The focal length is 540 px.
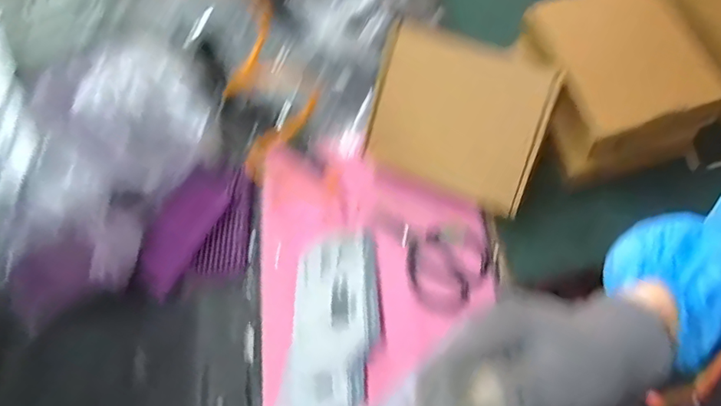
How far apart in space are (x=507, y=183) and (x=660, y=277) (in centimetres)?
34.3

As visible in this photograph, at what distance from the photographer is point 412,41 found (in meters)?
0.640

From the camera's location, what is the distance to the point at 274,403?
0.633 m

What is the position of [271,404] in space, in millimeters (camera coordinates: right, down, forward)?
(-97, 228, 633)

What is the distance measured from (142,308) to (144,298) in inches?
0.44

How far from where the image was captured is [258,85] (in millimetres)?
760

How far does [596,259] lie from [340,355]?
33.0 cm

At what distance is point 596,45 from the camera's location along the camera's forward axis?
687 mm

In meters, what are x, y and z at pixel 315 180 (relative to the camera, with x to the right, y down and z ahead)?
(-0.057, -0.030, 0.740)

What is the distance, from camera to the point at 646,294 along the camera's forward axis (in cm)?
30.4

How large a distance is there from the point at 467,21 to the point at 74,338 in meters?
1.187

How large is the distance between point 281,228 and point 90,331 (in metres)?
0.243

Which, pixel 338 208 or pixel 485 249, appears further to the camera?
pixel 338 208

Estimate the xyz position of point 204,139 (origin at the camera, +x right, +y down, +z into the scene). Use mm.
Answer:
(-201, -84, 749)

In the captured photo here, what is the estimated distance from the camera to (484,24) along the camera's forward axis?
142.5cm

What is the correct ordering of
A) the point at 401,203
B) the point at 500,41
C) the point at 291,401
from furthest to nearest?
the point at 500,41 → the point at 401,203 → the point at 291,401

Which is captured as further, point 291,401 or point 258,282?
point 258,282

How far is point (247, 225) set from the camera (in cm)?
73.9

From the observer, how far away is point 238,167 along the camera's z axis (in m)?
0.769

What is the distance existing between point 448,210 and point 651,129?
0.261 meters

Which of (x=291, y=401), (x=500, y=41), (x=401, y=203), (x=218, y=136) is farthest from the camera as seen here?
(x=500, y=41)

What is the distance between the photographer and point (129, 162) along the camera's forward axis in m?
0.673
